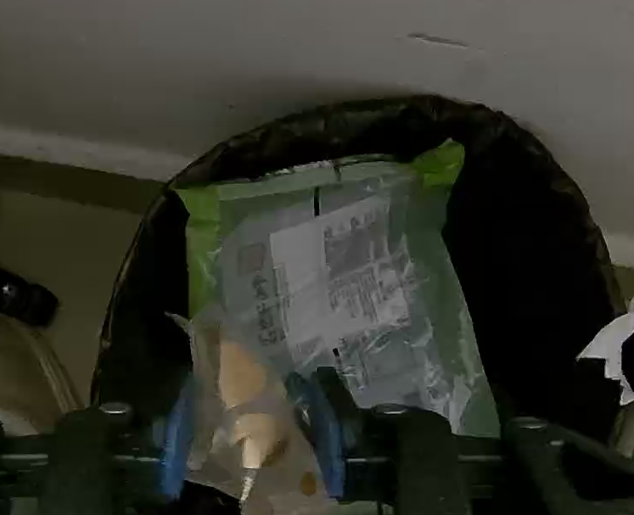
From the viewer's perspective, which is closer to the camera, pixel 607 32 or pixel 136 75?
pixel 607 32

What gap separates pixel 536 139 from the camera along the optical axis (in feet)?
1.084

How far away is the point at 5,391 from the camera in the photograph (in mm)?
414

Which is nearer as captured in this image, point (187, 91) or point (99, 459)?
point (99, 459)

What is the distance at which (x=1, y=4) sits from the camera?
28.0 cm

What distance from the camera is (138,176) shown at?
0.467 metres

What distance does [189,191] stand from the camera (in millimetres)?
301

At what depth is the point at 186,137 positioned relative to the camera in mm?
409

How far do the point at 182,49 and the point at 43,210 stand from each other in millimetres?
254

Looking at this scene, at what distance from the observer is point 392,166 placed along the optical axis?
335 millimetres

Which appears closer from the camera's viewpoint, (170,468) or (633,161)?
(170,468)

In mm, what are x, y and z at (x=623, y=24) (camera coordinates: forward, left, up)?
(238, -134, 98)

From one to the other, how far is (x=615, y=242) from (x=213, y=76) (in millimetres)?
340

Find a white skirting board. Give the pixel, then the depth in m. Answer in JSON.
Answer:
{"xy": [58, 148], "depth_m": 0.445}

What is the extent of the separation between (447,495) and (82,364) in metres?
0.464

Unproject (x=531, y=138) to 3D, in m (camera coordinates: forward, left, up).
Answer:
(0.328, -0.117, 0.063)

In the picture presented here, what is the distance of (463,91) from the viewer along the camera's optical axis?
1.025 ft

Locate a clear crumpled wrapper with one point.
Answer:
(254, 415)

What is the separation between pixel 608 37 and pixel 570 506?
0.240 m
